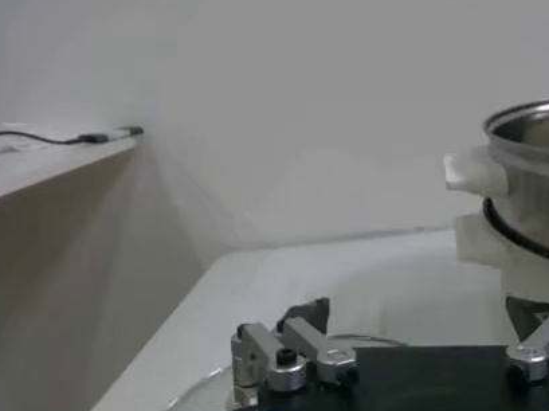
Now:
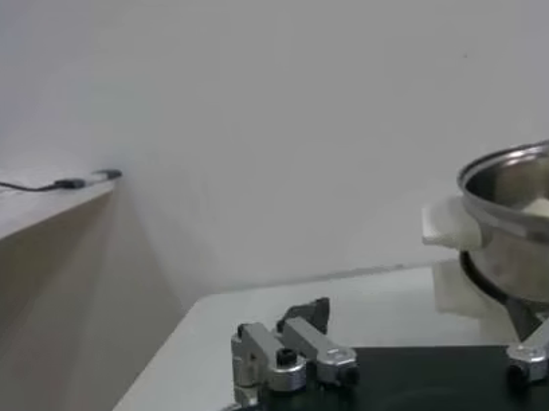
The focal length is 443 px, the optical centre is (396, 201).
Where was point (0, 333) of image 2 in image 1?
[33, 285]
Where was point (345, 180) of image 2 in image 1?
[366, 140]
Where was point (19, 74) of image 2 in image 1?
[43, 28]
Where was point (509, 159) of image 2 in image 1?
[537, 112]
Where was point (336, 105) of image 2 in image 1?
[357, 62]
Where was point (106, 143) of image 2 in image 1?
[129, 99]
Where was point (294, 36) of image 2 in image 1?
out of view
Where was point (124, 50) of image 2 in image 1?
[145, 3]
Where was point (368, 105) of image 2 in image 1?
[390, 62]
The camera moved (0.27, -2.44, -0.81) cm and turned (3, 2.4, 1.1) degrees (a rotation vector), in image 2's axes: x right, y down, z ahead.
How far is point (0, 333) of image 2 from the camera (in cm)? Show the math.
Same point in image 1: (33, 285)
Lens distortion: small
With the camera's turn undone = (33, 285) rotated by (-3, -2.4, -1.1) degrees = (-2, 320)
Parallax in y = 320 − 333 = -13 px
Pixels from centre = 320 − 201 = 119 px
Depth = (focal length × move down − pixels from centre × move ahead) / parallax = (443 × (-2.44) − 119 × (-0.81)) / (-13) = (-1080.92 − (-96.39)) / (-13) = -984.53 / (-13) = 75.7 cm
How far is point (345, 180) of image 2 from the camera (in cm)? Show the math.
Same point in image 1: (366, 140)
Lens distortion: small
With the camera's turn undone = (366, 140) rotated by (-3, -2.4, -1.1) degrees = (347, 164)
Parallax in y = 164 − 180 = -16 px
Pixels from centre = 164 − 201 = -37 px
Depth = (focal length × move down − pixels from centre × move ahead) / parallax = (443 × (-2.44) − (-37) × (-0.81)) / (-16) = (-1080.92 − 29.97) / (-16) = -1110.89 / (-16) = 69.4 cm
